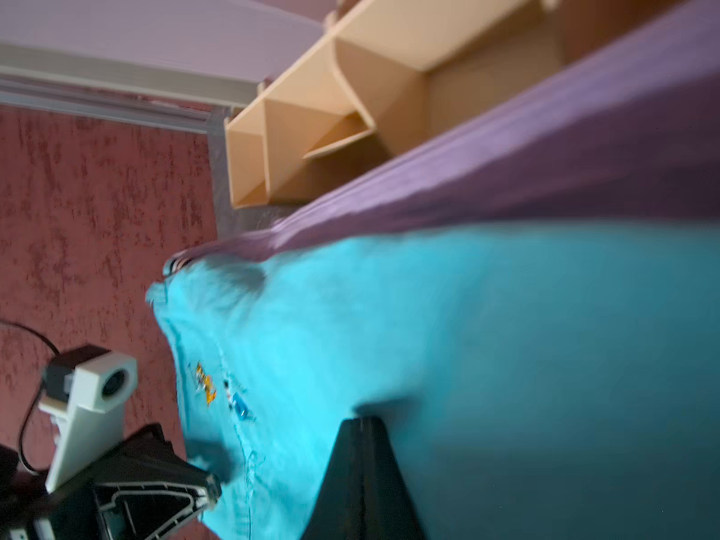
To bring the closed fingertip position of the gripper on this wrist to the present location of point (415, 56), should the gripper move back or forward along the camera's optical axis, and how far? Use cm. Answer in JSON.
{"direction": "forward", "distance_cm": 4.5}

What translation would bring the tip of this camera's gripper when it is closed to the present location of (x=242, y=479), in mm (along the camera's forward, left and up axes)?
(112, 81, -83)

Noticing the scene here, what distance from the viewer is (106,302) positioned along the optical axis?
24.06 inches

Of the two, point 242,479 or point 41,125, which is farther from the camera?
point 41,125

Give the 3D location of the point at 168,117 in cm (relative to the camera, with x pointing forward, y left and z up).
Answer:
(67.5, 43.0, 32.0)

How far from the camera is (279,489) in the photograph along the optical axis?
6.70 inches

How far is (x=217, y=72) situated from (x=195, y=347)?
0.554ft

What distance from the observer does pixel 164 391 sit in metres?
0.667

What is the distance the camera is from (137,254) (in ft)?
2.124

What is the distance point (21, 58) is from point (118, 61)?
0.044 m

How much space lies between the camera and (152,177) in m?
0.667

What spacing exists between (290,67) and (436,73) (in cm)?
7.7

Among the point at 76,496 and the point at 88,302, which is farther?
the point at 88,302

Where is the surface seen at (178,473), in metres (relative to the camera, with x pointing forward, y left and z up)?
(0.224, 0.134, -0.140)

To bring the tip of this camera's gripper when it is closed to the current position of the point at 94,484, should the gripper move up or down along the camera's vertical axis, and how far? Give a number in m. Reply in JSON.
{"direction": "down", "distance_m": 0.091}

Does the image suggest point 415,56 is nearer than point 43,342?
Yes

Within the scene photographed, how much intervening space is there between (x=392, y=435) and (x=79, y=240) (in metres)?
0.754

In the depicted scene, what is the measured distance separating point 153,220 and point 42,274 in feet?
0.666

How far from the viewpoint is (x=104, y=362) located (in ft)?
0.735

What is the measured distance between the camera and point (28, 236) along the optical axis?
54.5cm

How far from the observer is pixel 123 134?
63.7 centimetres

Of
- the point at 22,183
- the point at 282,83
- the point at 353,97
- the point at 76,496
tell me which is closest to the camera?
the point at 353,97

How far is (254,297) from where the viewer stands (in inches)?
4.83

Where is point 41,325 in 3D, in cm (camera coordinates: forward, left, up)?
(55.2, 58.4, -9.5)

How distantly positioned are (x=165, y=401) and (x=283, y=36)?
748mm

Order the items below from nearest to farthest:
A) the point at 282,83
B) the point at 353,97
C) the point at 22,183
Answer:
the point at 353,97 < the point at 282,83 < the point at 22,183

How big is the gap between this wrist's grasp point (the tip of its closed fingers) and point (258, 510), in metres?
0.150
